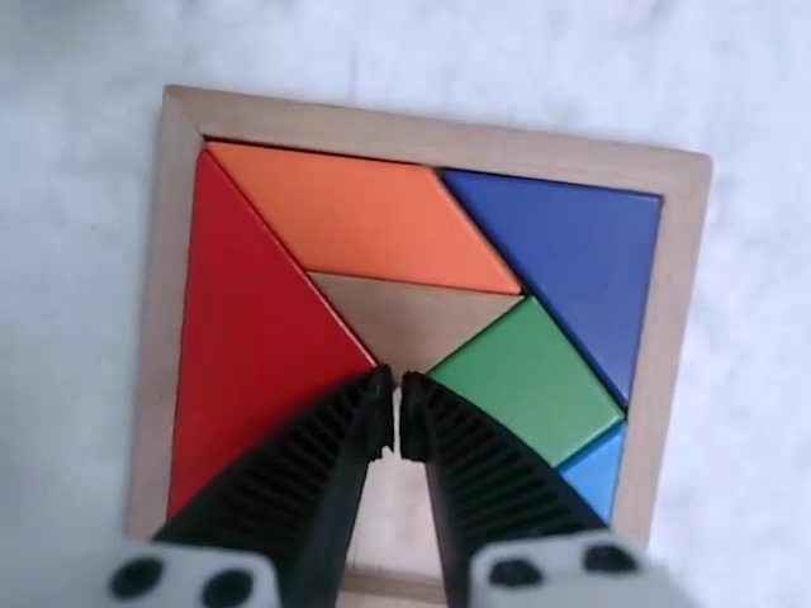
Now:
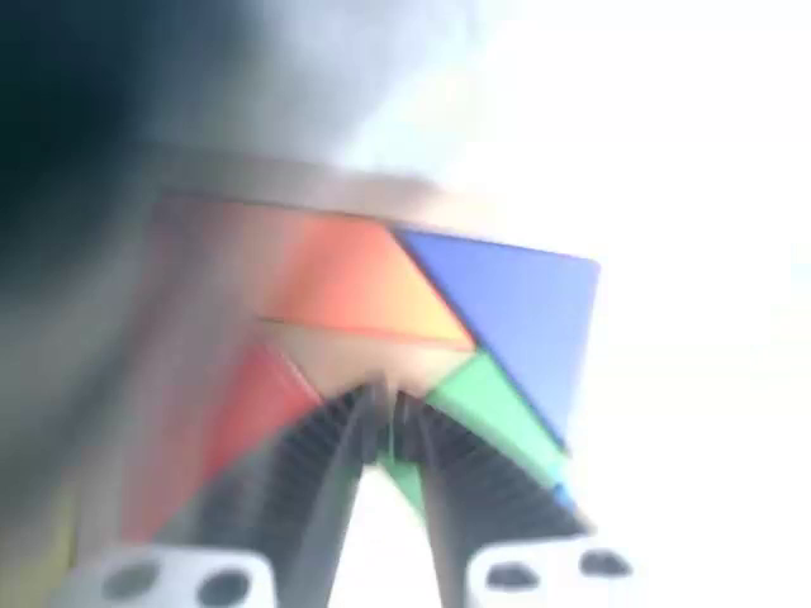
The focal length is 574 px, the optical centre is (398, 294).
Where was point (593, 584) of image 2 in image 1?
on the gripper
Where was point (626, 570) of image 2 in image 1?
on the gripper
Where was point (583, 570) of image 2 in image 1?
on the gripper
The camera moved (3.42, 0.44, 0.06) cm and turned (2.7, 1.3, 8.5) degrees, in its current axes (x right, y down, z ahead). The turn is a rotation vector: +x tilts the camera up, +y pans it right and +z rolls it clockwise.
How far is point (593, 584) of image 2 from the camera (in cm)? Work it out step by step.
Same point in image 1: it moves with the camera, so can't triangulate
Depth by eye ≈ 7.3 cm
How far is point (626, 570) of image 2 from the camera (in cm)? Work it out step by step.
Same point in image 1: it moves with the camera, so can't triangulate
Depth by eye ≈ 7.5 cm
